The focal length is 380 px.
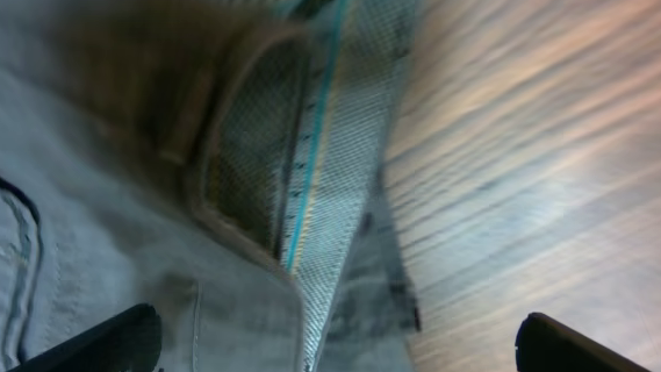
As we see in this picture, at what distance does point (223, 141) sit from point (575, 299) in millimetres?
172

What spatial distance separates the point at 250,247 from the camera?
6.18 inches

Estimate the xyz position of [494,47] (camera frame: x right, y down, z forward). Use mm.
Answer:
(56, -47, 127)

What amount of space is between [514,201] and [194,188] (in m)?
0.128

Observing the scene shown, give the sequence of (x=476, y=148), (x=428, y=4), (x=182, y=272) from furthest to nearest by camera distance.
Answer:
(x=182, y=272)
(x=476, y=148)
(x=428, y=4)

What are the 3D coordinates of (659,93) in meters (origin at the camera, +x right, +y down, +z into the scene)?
(0.115, -0.032, 0.128)

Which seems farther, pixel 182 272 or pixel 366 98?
pixel 182 272

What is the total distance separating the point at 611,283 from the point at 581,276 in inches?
0.58

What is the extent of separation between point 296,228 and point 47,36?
0.108m

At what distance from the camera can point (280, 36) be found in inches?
4.88

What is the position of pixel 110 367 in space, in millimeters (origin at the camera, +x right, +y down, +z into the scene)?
(-45, 37, 77)

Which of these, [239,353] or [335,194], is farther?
[239,353]

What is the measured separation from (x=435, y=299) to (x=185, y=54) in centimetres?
14.9

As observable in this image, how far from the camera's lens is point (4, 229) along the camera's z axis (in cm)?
16.1

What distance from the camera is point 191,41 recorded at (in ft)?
0.422

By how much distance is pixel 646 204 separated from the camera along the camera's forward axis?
5.77 inches

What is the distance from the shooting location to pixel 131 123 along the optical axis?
0.139 metres

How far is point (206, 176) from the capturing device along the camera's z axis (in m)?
0.145

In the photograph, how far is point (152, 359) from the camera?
0.310ft

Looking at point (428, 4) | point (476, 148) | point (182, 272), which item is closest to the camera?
point (428, 4)

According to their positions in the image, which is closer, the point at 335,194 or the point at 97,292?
the point at 335,194

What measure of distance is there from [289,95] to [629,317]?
0.616ft

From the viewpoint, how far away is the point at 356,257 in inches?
6.31
